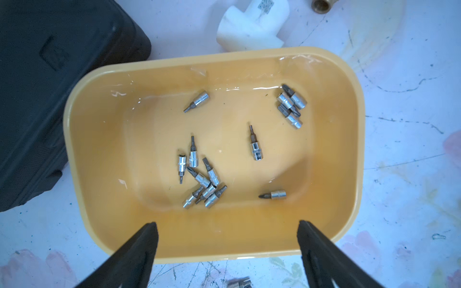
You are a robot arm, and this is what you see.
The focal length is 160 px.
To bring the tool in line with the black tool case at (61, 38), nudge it left.
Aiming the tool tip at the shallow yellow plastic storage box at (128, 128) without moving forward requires 11.6 cm to the left and 1.4 cm up.
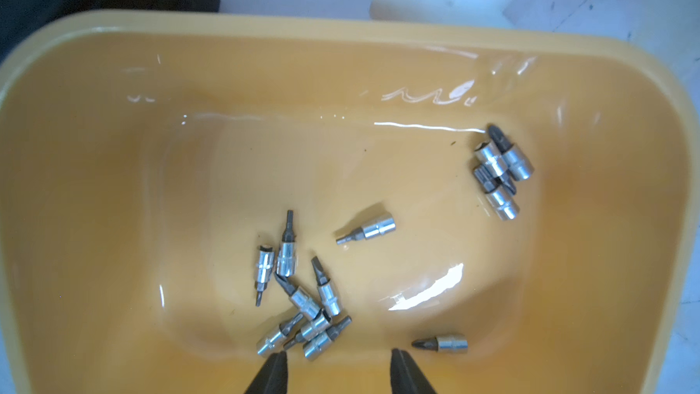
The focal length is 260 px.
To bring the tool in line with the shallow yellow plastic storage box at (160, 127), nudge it left.
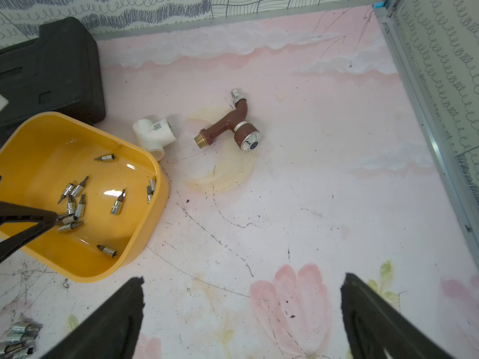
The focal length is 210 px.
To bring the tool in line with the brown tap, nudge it left.
